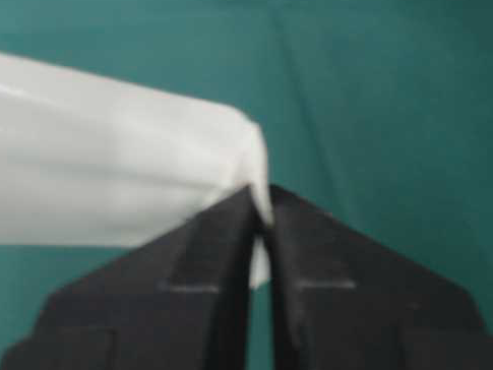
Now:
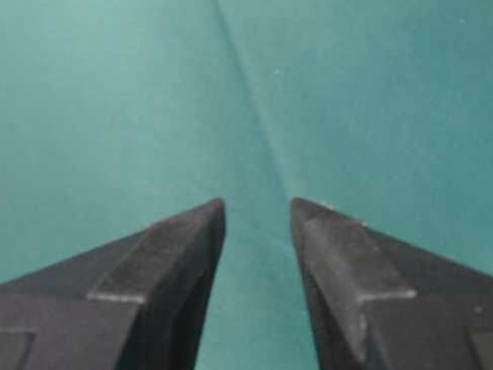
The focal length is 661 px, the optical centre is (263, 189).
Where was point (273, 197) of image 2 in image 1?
hidden
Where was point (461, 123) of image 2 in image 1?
out of view
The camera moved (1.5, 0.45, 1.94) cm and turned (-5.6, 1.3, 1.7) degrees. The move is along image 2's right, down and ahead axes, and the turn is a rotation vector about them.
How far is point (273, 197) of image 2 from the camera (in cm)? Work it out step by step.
Same point in image 1: hidden, so can't triangulate
Estimated depth ≈ 26.3 cm
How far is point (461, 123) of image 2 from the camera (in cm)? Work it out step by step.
Same point in image 1: out of view, so can't triangulate
Estimated depth ≈ 28.3 cm
